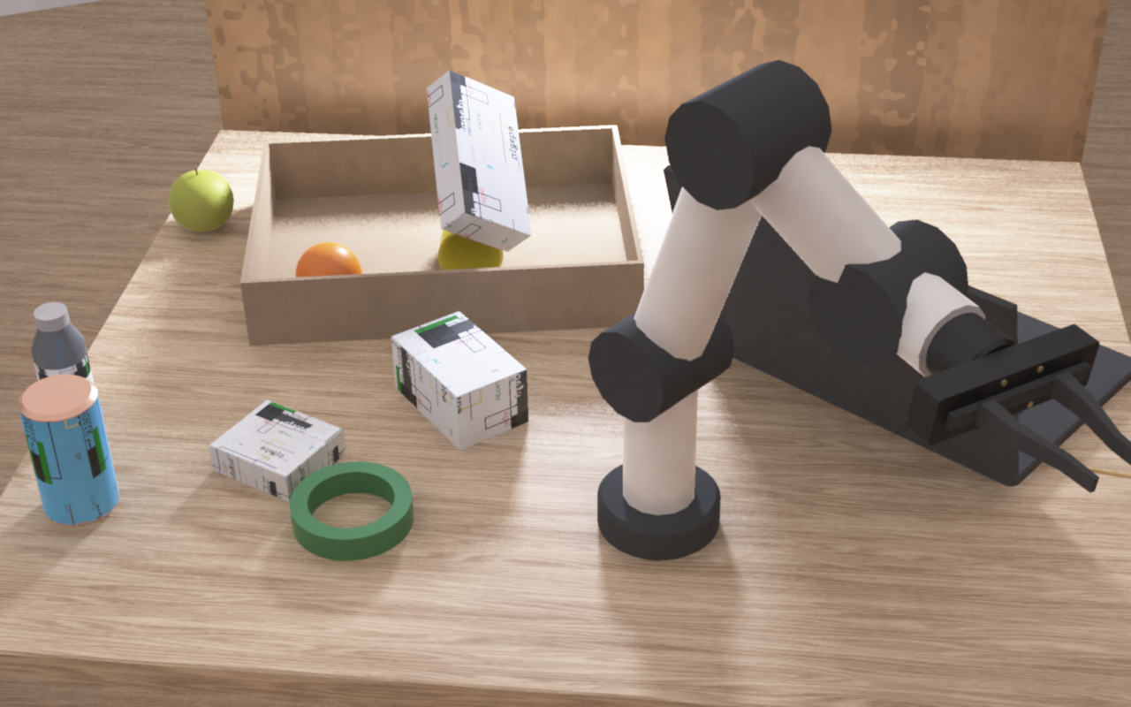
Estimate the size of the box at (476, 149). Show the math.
True span ≈ 18.4 cm
Edges: (467, 77), (488, 245)
Apparent span = sqrt((488 - 467)^2 + (245 - 77)^2) = 169 px
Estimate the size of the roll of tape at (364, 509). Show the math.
True span ≈ 10.3 cm
Edges: (292, 519), (412, 503)
Apparent span = sqrt((412 - 292)^2 + (519 - 503)^2) = 121 px
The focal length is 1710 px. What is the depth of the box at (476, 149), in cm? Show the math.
Depth = focal length * true span / apparent span = 1710 * 18.4 / 169 = 186.2 cm
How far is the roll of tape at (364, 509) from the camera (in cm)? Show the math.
Depth = focal length * true span / apparent span = 1710 * 10.3 / 121 = 145.6 cm
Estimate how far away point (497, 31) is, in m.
2.05
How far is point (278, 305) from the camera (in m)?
1.70
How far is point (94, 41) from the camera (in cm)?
453.4
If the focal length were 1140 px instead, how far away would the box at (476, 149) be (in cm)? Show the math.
Depth = focal length * true span / apparent span = 1140 * 18.4 / 169 = 124.1 cm
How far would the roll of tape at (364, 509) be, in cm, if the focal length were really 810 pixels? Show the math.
Depth = focal length * true span / apparent span = 810 * 10.3 / 121 = 69.0 cm
